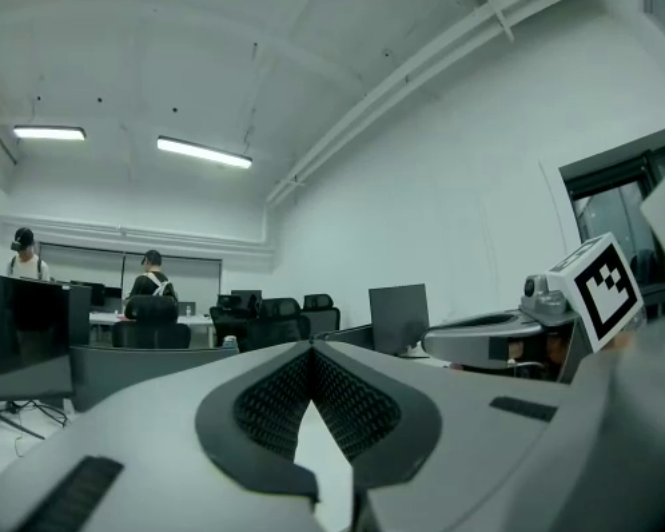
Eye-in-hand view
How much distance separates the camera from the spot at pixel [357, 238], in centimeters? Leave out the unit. 230.8
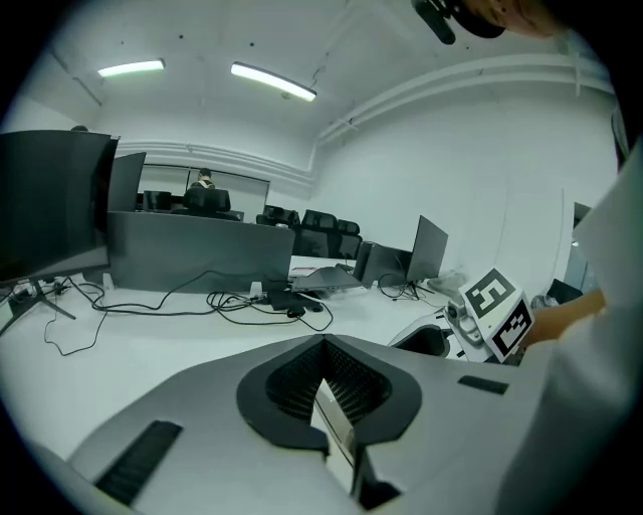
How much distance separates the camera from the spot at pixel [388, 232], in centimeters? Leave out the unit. 184.5
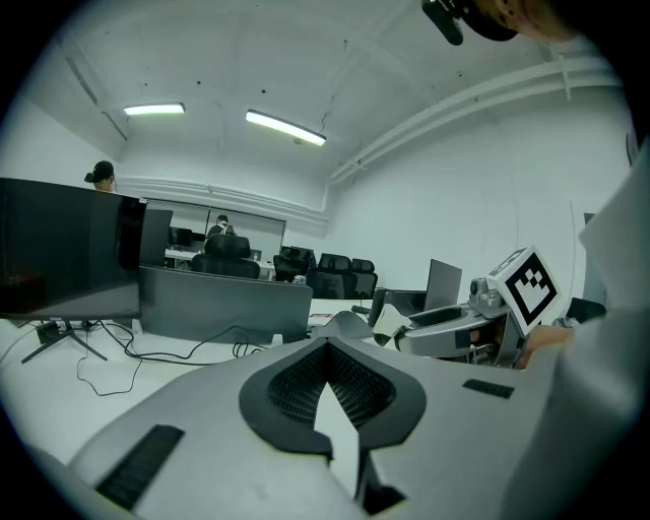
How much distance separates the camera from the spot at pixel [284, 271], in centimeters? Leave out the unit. 231.6
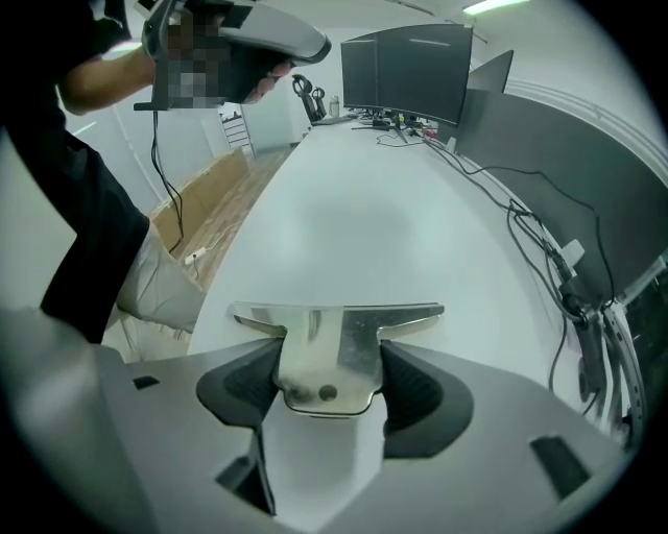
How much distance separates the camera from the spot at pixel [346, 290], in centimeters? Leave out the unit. 13.9
